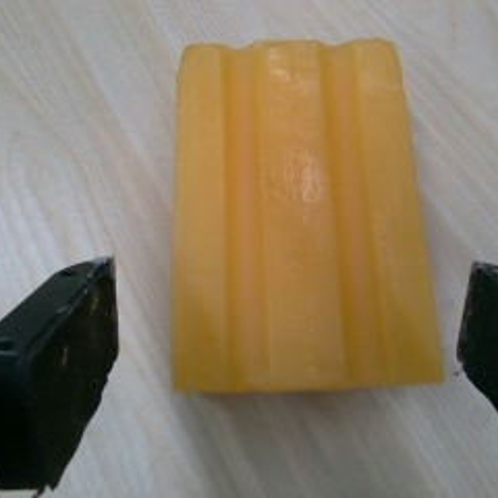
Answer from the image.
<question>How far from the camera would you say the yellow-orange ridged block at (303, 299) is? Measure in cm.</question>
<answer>12.5</answer>
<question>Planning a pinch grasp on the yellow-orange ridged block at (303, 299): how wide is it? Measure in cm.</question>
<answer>7.1</answer>
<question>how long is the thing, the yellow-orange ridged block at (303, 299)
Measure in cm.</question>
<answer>10.6</answer>
